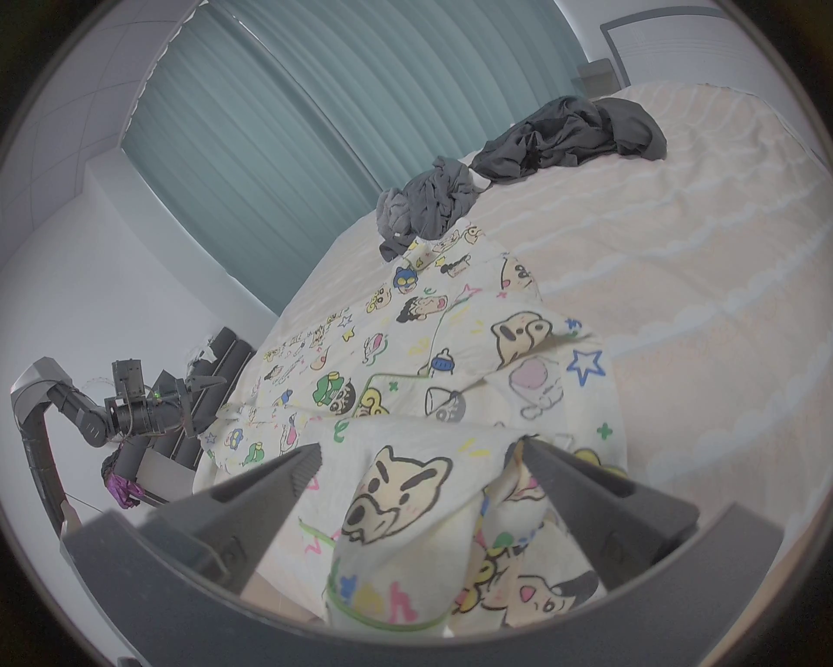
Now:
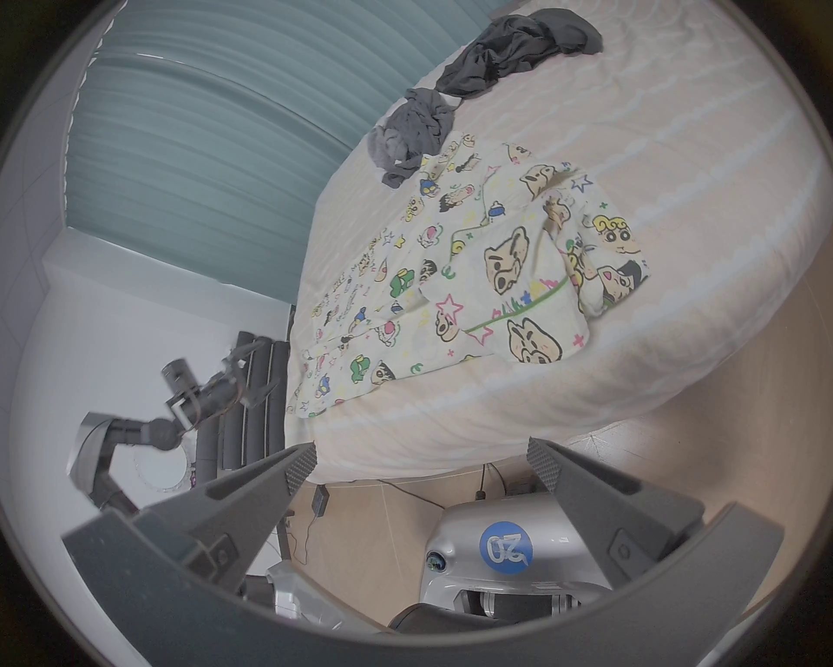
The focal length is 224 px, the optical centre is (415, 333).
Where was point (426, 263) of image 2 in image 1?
[347, 386]
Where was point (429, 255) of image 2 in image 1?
[356, 376]
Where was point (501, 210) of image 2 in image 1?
[449, 365]
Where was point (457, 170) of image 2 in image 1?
[443, 269]
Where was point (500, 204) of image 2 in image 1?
[450, 356]
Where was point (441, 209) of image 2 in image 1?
[400, 316]
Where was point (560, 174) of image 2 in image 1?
[558, 338]
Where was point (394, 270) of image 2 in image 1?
[329, 366]
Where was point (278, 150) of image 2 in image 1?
[321, 174]
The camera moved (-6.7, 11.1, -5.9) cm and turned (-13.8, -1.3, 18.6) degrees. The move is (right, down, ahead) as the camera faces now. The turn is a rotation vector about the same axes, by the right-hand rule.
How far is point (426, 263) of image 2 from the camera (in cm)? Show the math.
Match in image 1: (347, 386)
Lens distortion: small
With the camera's turn undone = (347, 386) rotated by (13.8, 1.3, -18.6) degrees = (366, 349)
Shift in y = 349 - 263 = 86 px
Pixels from centre = 349 - 333 = 16 px
Depth = (focal length × move down - pixels from centre × move ahead) / shift = (224 × 11.1 - 16 × (-5.9)) / 86 = (2486.4 - (-94.4)) / 86 = 2580.8 / 86 = 30.0 cm
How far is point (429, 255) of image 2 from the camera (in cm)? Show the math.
Match in image 1: (356, 376)
Lens distortion: small
With the camera's turn undone = (356, 376) rotated by (13.8, 1.3, -18.6) degrees = (370, 338)
Shift in y = 338 - 255 = 83 px
Pixels from centre = 338 - 333 = 5 px
Depth = (focal length × move down - pixels from centre × move ahead) / shift = (224 × 11.1 - 5 × (-5.9)) / 83 = (2486.4 - (-29.5)) / 83 = 2515.9 / 83 = 30.3 cm
